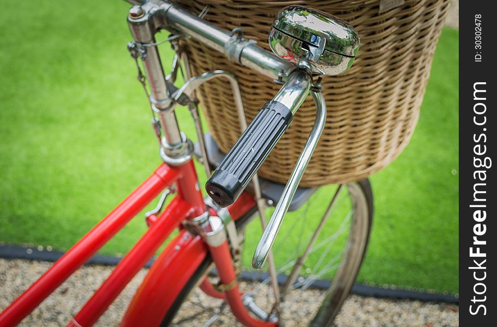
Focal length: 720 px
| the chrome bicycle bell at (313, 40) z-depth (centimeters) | 55.9 |
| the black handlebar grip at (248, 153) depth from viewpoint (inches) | 21.0 |
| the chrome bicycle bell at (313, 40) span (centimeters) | 6.9 |
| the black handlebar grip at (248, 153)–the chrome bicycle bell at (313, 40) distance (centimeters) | 10.5 |
